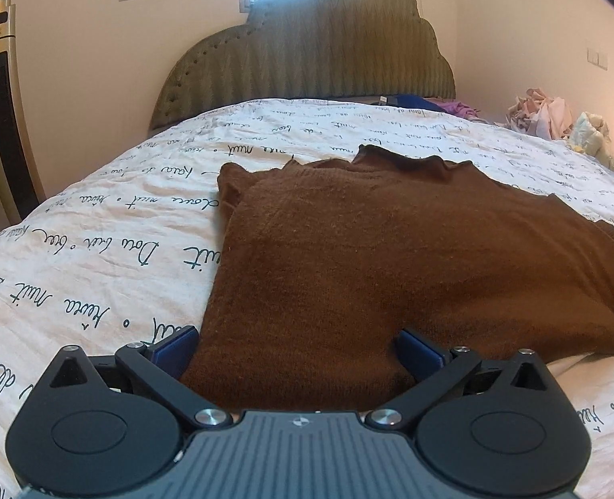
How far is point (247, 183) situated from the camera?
22.3cm

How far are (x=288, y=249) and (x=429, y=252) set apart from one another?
3.55 inches

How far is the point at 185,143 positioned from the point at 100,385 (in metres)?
0.395

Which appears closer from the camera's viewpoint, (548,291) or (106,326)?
(106,326)

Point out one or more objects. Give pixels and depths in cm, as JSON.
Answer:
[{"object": "green padded headboard", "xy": [312, 60], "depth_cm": 106.0}, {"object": "brown knit sweater", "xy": [384, 252], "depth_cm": 17.7}]

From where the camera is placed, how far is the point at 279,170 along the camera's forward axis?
0.297 metres

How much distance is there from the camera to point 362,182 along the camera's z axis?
9.71 inches

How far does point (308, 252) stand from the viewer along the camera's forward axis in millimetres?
167

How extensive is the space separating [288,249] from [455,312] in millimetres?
98

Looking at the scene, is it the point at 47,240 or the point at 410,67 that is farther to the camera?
the point at 410,67

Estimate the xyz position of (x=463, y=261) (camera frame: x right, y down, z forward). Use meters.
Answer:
(0.101, 0.007, 0.175)

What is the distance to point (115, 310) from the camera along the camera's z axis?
0.149 m

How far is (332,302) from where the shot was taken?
0.143 m

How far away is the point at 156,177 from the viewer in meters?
0.286

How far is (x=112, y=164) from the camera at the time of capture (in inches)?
15.73

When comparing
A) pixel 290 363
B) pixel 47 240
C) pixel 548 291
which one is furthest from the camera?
pixel 47 240

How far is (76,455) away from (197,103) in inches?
40.50

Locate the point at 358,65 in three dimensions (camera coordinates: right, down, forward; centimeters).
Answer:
(25.1, -87.6, 122.0)
